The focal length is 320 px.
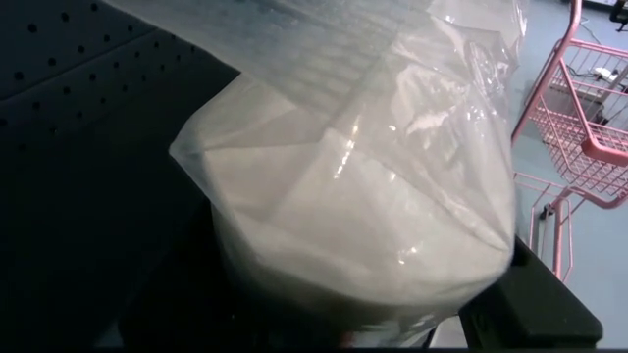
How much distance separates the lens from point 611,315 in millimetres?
1203

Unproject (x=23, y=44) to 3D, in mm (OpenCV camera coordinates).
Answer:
(-204, -99, 228)

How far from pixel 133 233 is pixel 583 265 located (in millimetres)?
1701

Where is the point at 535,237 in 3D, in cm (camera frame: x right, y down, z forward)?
(95.6, 22.8, 137.8)

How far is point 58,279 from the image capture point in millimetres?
202

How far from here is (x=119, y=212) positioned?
0.790ft

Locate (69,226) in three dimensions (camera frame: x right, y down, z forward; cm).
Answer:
(-17.1, 3.0, 22.6)

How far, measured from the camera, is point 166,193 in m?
0.26

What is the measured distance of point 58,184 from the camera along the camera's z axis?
0.806ft

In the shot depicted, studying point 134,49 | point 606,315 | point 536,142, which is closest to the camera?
point 134,49

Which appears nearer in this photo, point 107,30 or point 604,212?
point 107,30

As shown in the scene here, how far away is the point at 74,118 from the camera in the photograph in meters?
0.28

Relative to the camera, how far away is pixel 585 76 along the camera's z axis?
2.27 m

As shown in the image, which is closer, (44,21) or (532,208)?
(44,21)

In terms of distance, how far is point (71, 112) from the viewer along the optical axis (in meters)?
0.27

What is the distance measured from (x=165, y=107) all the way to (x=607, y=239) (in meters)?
1.89

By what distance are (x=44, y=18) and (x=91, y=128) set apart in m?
0.09

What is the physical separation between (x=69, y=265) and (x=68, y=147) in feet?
0.37

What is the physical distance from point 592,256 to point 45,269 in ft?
5.97

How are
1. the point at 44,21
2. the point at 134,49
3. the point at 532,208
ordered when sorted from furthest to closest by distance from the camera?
the point at 532,208
the point at 134,49
the point at 44,21

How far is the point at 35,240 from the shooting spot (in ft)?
0.71

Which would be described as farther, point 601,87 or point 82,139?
point 601,87

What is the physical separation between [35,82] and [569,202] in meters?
1.86
